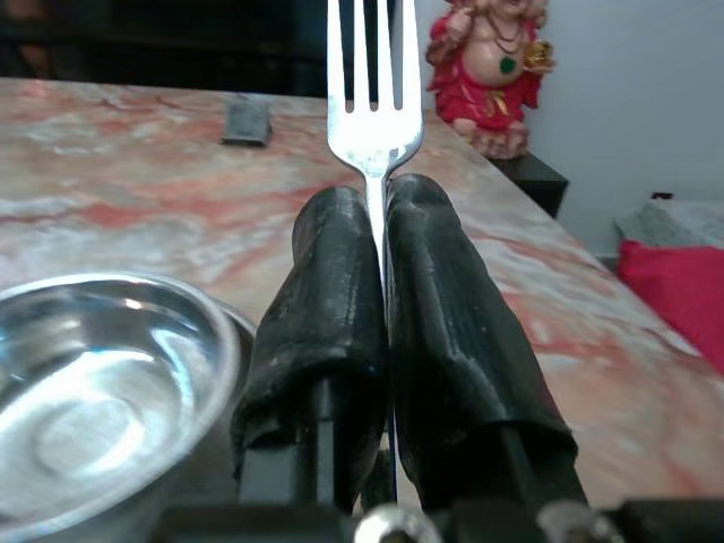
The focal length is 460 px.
1. How far is the fork located at (376, 136) from where the picture was taken?
10.6 centimetres
2. What is the distance between the camera and pixel (509, 63)?
106.8 centimetres
3. What's the distance from my viewpoint to pixel (109, 198)?
42.8 centimetres
4. How far away does pixel (239, 136) sit from the point where this was shot?
57.9 centimetres
5. how far away is pixel (634, 399) from the camera in this shot
28.2 centimetres
